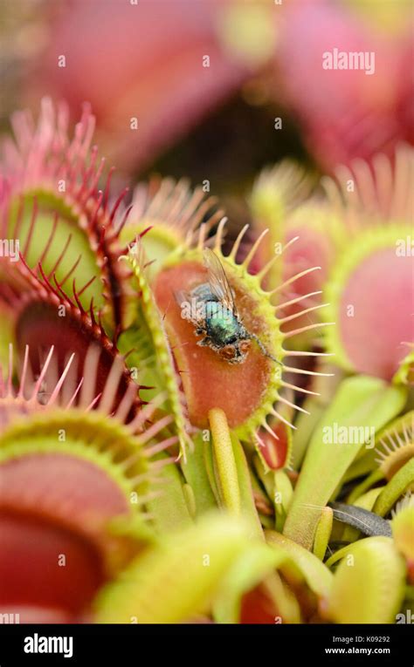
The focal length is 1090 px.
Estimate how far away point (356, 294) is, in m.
0.104
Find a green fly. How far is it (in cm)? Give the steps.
Location: (217, 315)
Edge pixels: (203, 252), (239, 363)
Size in the image = √((239 − 203)² + (363 − 252)²) = 117 px
True size ≈ 1.0 cm
Depth = focal length × true size ÷ size in the image = 1090 × 1.0 ÷ 117 = 9.3 cm
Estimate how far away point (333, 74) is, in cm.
12.9
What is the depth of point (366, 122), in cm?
12.8
